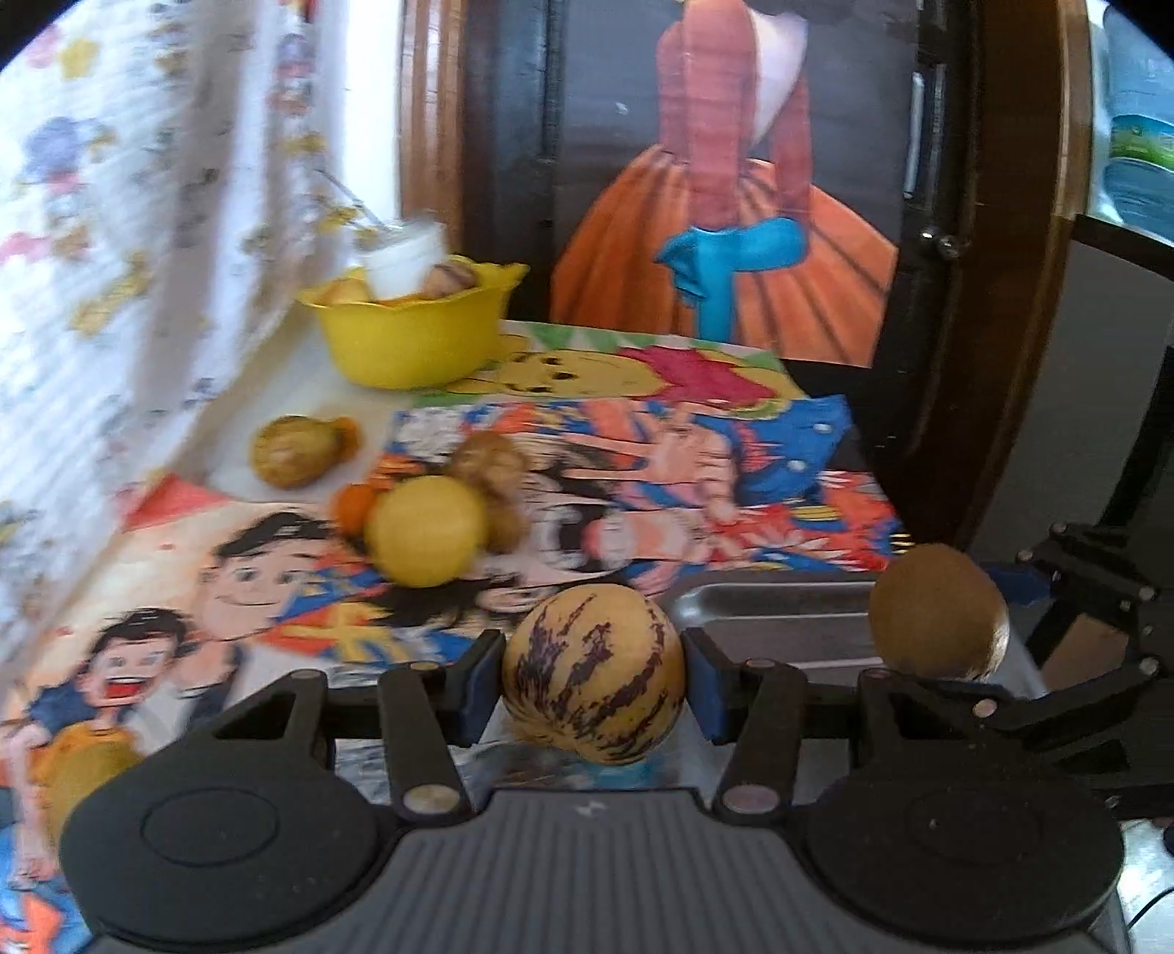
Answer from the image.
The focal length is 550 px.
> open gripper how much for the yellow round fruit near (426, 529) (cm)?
Approximately 6.1 cm.
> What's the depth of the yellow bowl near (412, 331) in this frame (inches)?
Approximately 16.6 in.
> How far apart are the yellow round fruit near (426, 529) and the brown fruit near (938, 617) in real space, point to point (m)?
Approximately 0.227 m.
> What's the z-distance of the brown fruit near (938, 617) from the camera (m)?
Approximately 0.172 m.
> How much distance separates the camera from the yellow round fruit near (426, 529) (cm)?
Approximately 25.4 cm.
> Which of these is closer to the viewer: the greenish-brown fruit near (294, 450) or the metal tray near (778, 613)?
The metal tray.
